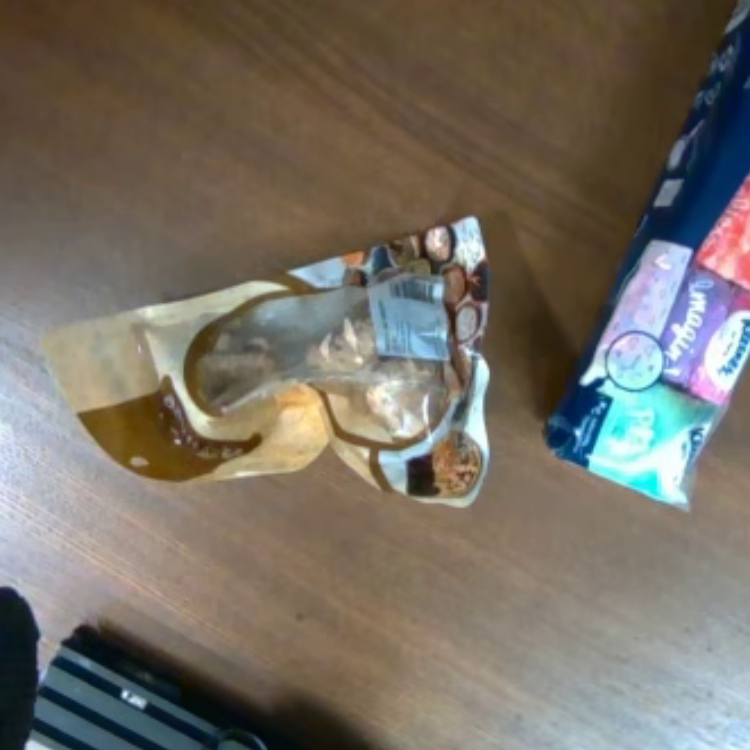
**Question:** Which direction, left or right, aligns the end effector with the brown snack pouch at (318,356)? Tell me briefly.
**Answer:** Left.

**Question:** How far in front of the tool tip does the brown snack pouch at (318,356) sit along the gripper's pointing direction, ignoring sideways offset, in cm? Tell me briefly.
**Answer:** Still 25.3cm.

